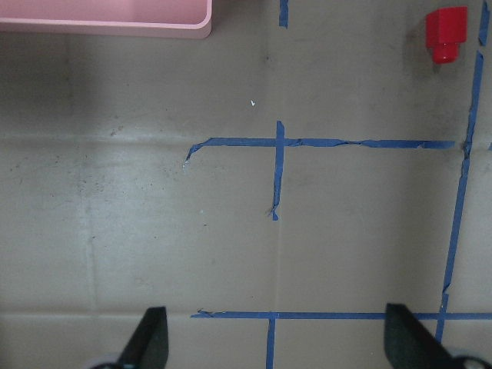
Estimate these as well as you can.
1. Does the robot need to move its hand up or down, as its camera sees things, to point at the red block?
up
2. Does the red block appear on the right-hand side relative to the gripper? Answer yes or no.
yes
